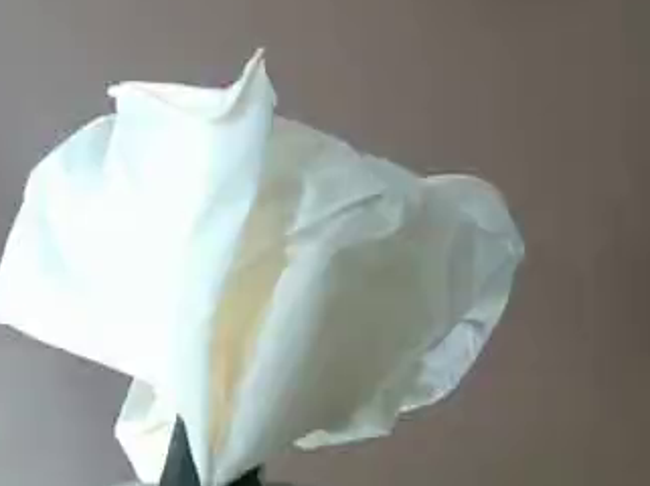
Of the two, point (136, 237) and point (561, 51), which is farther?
point (561, 51)

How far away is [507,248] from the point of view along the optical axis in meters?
0.155

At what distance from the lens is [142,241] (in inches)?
5.58

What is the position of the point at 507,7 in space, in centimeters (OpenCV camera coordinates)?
(9.2, -11.9, 39.3)

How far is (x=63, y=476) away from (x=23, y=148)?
0.221m

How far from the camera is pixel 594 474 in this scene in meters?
0.516

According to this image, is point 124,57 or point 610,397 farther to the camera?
point 610,397

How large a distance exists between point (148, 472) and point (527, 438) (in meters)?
0.393

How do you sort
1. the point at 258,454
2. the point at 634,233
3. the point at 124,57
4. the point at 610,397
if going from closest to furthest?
1. the point at 258,454
2. the point at 124,57
3. the point at 634,233
4. the point at 610,397

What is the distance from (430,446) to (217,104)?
398mm

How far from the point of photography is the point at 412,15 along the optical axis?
39.3 cm

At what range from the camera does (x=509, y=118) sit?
417mm

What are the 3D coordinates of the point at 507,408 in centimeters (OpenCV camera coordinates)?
(10.9, 9.8, 49.4)

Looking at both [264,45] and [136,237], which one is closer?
[136,237]

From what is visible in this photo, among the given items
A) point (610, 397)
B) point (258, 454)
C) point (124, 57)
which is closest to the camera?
point (258, 454)

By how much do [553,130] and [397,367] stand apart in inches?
12.11

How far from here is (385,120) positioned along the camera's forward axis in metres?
0.416

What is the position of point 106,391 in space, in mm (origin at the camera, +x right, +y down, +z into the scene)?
(-134, 90, 482)

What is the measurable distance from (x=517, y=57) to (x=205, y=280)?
0.312 meters

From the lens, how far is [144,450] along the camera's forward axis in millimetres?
153

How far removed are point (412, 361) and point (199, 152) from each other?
2.13 inches

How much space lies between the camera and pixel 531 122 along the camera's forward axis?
419 mm

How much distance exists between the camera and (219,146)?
0.138 metres
